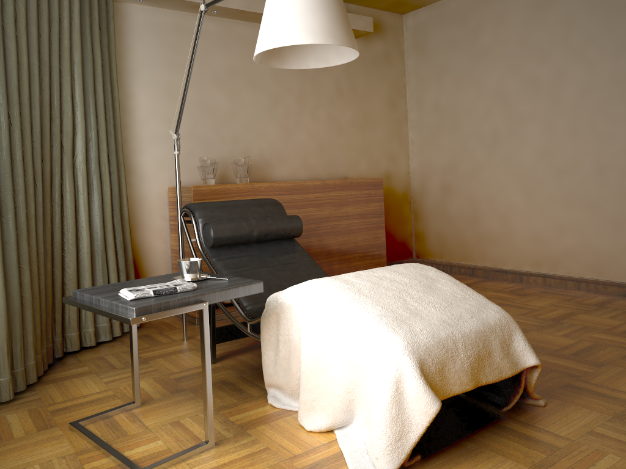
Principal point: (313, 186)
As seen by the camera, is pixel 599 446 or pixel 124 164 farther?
pixel 124 164

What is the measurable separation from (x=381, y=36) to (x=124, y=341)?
348 centimetres

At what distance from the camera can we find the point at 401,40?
17.2 ft

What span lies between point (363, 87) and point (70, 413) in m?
3.60

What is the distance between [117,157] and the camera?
3.38 m

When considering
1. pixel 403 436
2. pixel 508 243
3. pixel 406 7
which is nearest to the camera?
pixel 403 436

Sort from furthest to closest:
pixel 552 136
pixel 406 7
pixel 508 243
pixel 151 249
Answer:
pixel 406 7, pixel 508 243, pixel 552 136, pixel 151 249

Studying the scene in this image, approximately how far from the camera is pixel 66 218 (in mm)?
2933

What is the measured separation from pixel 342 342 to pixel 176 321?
205 cm

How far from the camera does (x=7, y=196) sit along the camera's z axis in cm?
238

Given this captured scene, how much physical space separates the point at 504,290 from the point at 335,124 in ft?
6.35

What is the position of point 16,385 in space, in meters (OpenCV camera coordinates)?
(-1.30, 0.87, 2.37)

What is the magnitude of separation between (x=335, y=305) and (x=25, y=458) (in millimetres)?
1154

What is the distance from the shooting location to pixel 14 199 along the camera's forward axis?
246cm

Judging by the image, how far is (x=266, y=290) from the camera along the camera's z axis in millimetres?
2606

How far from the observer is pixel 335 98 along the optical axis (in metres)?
4.74

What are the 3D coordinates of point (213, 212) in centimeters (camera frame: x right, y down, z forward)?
(-54, 14, 291)

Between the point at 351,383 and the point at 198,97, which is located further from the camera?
the point at 198,97

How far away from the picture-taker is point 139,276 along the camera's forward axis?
12.1 ft

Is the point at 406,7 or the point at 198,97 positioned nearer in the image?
the point at 198,97

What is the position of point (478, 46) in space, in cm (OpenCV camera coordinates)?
(141, -118, 458)

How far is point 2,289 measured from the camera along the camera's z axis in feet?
7.49

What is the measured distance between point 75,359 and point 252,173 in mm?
1873
